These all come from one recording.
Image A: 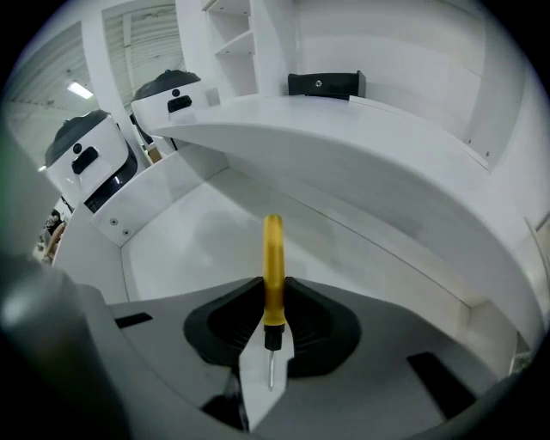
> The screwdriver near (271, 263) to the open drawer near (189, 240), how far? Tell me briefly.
I'd say 5.1 inches.
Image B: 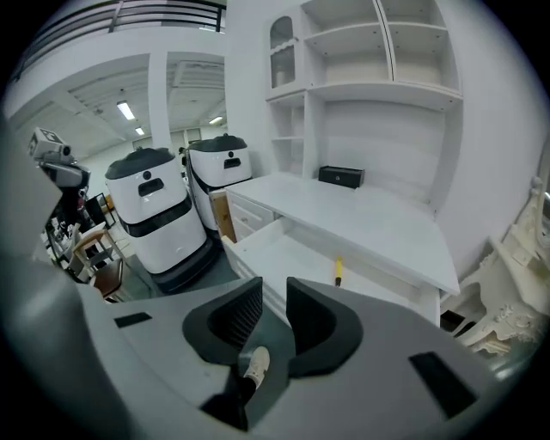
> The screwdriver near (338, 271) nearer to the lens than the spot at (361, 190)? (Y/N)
Y
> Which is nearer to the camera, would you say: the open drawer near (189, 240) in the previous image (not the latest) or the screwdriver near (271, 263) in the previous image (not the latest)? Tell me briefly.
Closer: the screwdriver
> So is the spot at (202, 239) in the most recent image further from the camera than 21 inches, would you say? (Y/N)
Y
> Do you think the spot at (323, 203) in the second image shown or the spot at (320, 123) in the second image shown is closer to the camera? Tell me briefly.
The spot at (323, 203) in the second image shown sits closer.
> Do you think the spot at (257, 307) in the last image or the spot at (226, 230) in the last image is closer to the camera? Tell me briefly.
It's the spot at (257, 307) in the last image.
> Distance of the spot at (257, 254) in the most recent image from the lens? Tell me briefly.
It's 17.1 inches away.
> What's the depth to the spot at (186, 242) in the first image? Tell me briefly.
It's about 6.3 inches away.
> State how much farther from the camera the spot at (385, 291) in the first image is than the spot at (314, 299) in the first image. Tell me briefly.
1.5 inches behind.
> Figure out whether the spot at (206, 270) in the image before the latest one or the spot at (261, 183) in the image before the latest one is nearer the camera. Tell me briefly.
The spot at (206, 270) in the image before the latest one is nearer.
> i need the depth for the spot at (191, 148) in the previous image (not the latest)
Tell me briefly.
It's roughly 7.6 inches from the lens.
